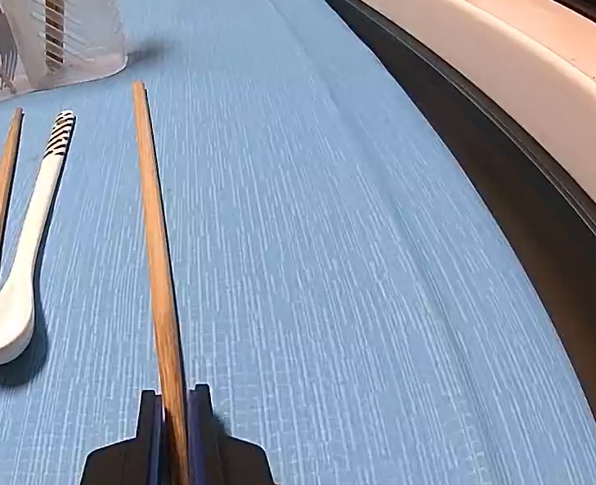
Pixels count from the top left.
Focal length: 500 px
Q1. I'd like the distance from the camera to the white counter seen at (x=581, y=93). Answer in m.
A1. 0.161 m.

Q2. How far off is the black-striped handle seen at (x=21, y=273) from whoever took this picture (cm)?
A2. 15.7 cm.

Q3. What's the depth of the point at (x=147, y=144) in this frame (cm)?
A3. 22.7 cm.

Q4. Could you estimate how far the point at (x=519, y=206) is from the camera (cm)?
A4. 19.8 cm.

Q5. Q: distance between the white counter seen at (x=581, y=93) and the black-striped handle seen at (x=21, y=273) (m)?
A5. 0.217 m.

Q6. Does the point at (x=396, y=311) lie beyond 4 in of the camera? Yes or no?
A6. Yes.

